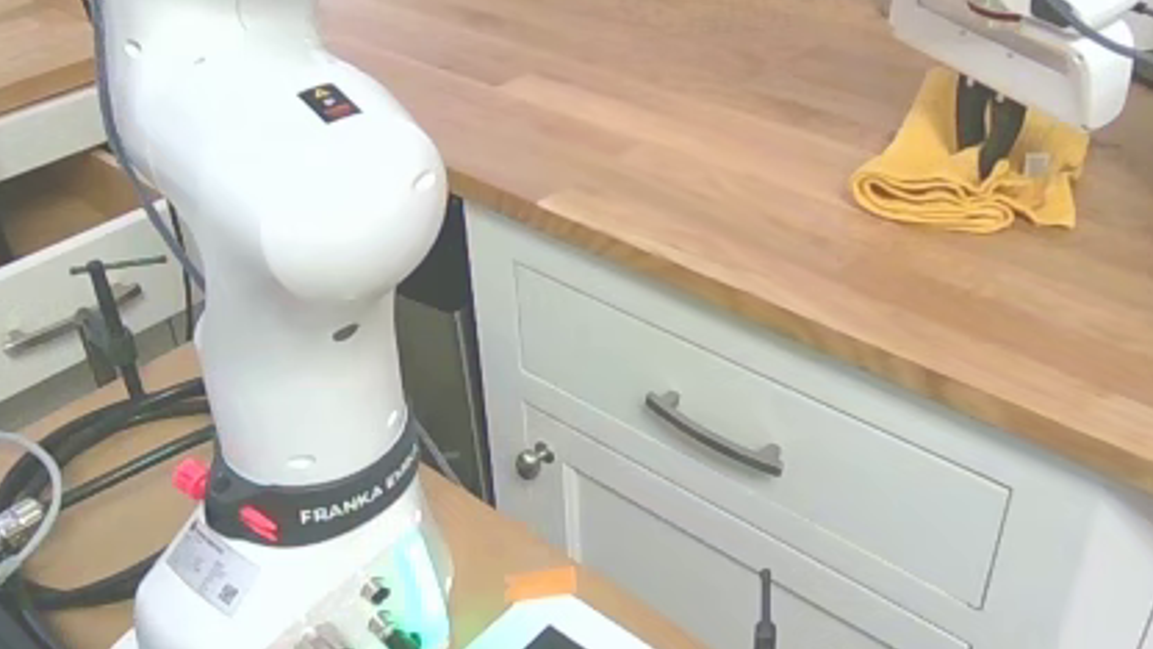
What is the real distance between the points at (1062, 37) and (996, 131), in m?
0.122
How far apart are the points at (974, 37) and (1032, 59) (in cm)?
5.3
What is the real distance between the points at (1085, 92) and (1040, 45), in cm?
4.8
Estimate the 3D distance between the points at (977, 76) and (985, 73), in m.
0.010
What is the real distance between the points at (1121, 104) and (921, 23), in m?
0.165
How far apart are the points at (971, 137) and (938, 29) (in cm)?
9.2
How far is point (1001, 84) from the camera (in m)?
0.804
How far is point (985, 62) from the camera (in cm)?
80.9
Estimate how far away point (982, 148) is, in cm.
85.9
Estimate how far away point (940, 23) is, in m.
0.830
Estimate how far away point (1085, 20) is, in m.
0.705
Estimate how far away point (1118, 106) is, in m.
0.752
